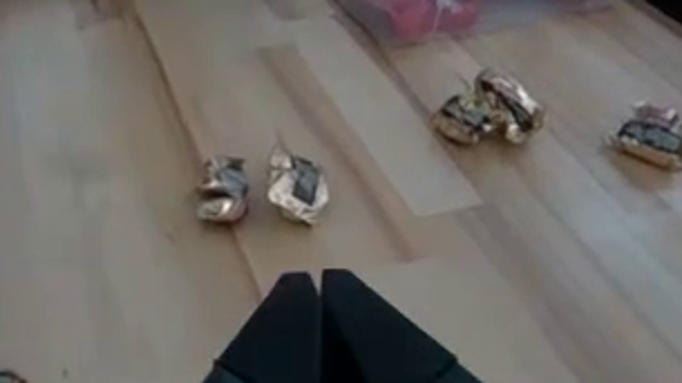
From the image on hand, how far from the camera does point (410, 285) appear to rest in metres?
0.35

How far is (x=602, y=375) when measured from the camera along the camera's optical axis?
0.33 meters

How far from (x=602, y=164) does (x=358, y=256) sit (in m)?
0.17

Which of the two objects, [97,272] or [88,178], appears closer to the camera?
[97,272]

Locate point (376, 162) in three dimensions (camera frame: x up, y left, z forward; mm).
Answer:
(16, -18, 414)

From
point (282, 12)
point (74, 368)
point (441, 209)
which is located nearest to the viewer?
point (74, 368)

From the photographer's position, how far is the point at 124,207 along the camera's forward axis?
0.36 m

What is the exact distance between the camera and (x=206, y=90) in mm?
444

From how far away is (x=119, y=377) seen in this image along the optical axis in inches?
11.36

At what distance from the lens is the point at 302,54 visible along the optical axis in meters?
0.49

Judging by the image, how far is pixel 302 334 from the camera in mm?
82

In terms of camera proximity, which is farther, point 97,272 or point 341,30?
point 341,30

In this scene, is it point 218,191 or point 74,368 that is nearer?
point 74,368

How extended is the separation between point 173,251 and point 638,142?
27.1 cm

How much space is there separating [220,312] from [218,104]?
0.16 m

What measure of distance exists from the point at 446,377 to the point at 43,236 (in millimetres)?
305

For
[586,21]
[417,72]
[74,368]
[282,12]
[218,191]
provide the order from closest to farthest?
1. [74,368]
2. [218,191]
3. [417,72]
4. [282,12]
5. [586,21]

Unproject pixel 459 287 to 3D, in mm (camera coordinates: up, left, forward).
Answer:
(-45, -53, 353)

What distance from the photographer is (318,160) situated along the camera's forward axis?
0.41 metres

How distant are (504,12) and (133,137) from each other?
0.944 ft

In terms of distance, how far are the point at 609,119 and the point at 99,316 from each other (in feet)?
1.09

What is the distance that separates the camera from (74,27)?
18.86 inches

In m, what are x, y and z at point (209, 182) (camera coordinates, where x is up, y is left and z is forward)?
(0.004, 0.066, 0.357)
